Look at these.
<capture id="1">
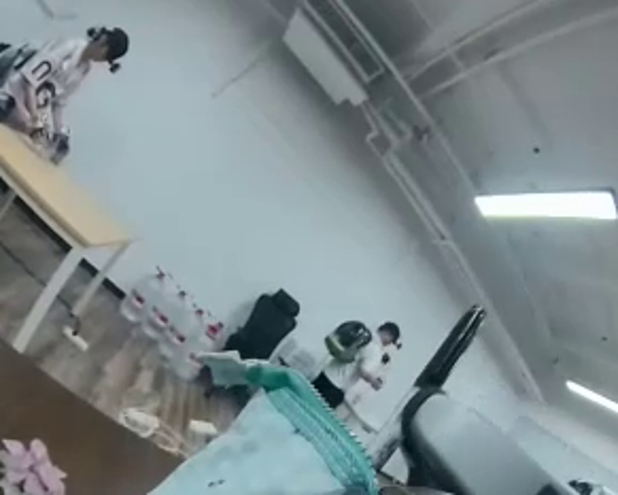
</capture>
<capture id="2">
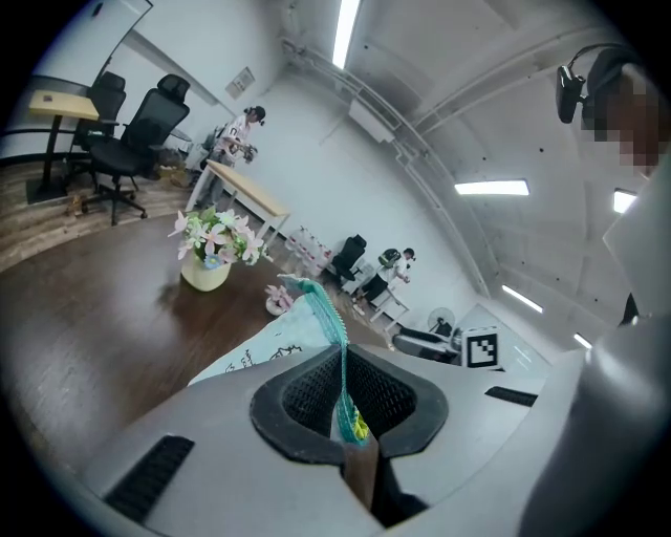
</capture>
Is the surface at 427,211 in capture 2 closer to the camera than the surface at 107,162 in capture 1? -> Nope.
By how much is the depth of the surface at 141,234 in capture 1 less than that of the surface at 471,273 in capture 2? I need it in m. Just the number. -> 1.11
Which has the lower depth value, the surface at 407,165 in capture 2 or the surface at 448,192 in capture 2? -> surface at 407,165 in capture 2
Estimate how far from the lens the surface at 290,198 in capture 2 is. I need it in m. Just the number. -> 3.03
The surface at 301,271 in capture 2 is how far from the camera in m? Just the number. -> 2.76
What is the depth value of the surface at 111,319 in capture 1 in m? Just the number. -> 2.51
